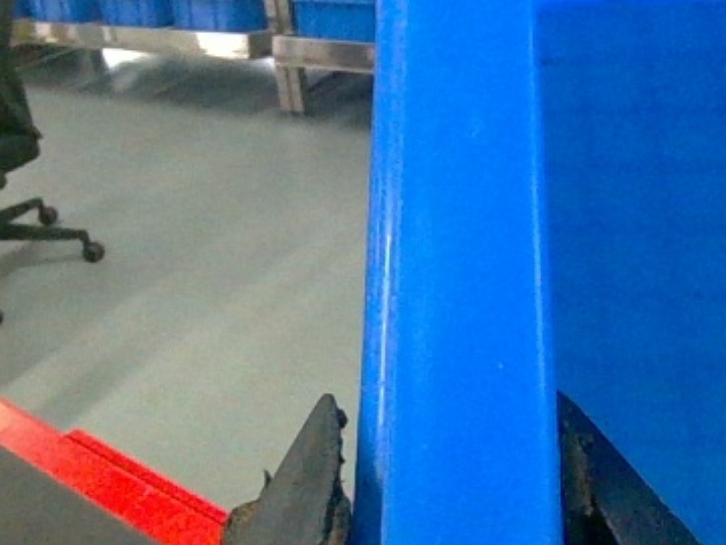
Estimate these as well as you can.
Depth estimate for the spot at pixel x=581, y=221, please. Answer: Approximately 25.1cm.
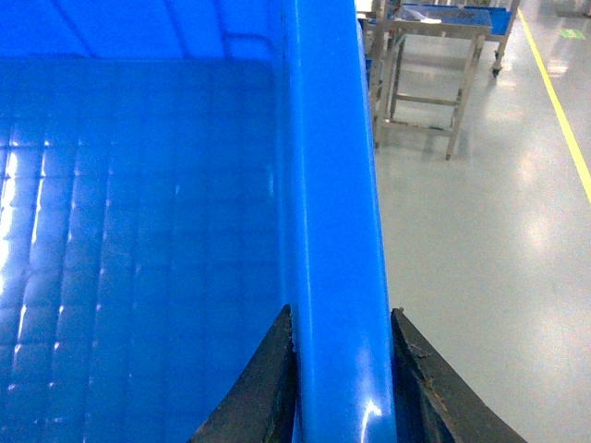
Depth estimate for the spot at pixel x=127, y=308, please. Answer: Approximately 21.3cm.
